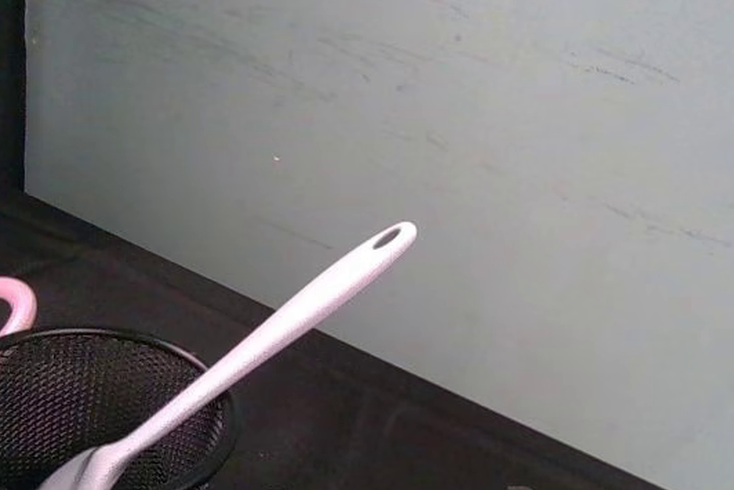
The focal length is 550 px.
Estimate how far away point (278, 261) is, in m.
0.794
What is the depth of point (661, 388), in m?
0.692
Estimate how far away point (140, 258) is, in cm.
45.4
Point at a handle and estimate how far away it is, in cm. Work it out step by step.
Pixel: (349, 275)
Opposite edges: (126, 451), (413, 225)
Size in the image = √((413 − 126)² + (451 − 225)²) = 365 px
Real size ≈ 13.6 cm
Depth = focal length × real size / size in the image = 550 × 13.6 / 365 = 20.5 cm
